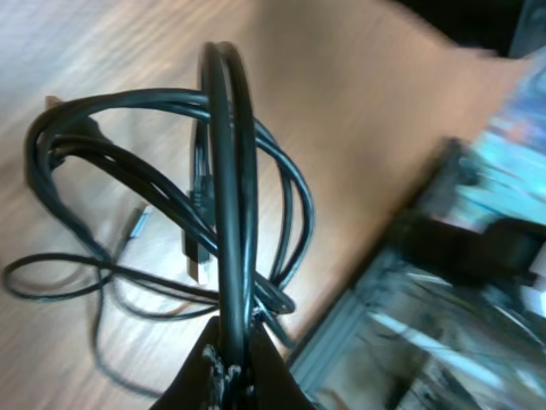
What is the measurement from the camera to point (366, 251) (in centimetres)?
47.2

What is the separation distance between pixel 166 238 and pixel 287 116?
163 millimetres

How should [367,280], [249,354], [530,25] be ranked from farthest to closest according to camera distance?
[367,280]
[530,25]
[249,354]

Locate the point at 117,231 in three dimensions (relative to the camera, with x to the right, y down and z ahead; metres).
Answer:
(-0.127, 0.022, 0.293)

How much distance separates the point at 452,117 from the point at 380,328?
0.294 metres

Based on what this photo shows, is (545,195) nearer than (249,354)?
No

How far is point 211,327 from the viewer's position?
0.084 metres

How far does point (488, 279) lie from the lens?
350 millimetres

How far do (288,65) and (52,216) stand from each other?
24.3 cm

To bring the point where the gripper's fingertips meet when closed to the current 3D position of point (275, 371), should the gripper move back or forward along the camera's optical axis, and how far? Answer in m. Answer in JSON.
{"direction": "back", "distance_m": 0.030}

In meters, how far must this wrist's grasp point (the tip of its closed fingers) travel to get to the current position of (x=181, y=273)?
0.253

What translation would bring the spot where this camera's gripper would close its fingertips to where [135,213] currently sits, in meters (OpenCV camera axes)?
(-0.105, -0.027, 0.204)

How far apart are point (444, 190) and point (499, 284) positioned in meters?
0.185

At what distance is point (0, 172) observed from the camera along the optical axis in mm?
238

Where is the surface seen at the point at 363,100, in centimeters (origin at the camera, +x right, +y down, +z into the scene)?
(9.8, -11.4, 41.3)

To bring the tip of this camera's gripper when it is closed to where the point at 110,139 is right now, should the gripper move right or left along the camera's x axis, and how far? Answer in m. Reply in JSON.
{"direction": "left", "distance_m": 0.115}

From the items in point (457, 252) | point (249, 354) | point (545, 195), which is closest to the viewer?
point (249, 354)

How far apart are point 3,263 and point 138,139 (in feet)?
0.439

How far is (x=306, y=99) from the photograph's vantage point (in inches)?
14.58

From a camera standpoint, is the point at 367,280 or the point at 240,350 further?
the point at 367,280

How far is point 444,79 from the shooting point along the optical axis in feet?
1.588

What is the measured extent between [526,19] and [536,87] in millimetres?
919

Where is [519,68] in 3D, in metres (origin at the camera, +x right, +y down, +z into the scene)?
(0.364, -0.202, 0.577)

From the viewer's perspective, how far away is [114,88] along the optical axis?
0.268 m

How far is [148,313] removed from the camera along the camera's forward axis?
1.064ft

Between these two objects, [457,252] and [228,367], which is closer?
[228,367]

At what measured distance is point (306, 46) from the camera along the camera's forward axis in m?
0.356
